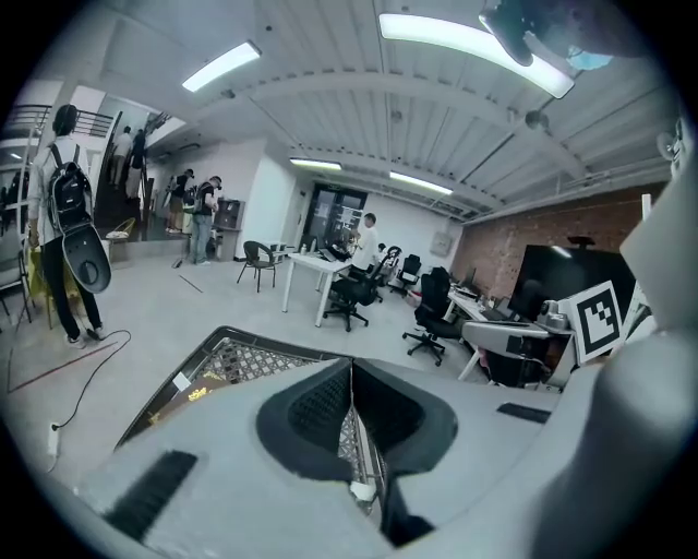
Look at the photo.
I want to know how far the point at <262, 276> is from the camera.
Options: 0.85 m | 2.92 m | 1.57 m
Answer:
2.92 m
What is the direct line distance between the point at <478, 194> and the tray at <235, 354>?
Options: 4.23 m | 2.96 m
Answer:
4.23 m
Tell me if the tray at <235, 354> is nearer to the camera than 0.25 m.
Options: No | Yes
Answer:
No
I'm trying to tell which is farther from the camera, the point at <279, 278> or the point at <372, 339>.
Options: the point at <279, 278> | the point at <372, 339>
Answer:
the point at <279, 278>
Determine whether the point at <358, 300> is positioned at a distance of less than 0.88 m from the camera.
Options: Yes | No
Answer:
No
Tell me which of the point at <321, 322> and the point at <324, 163> sits nearer to the lens.
Options: the point at <324, 163> | the point at <321, 322>
Answer:
the point at <321, 322>
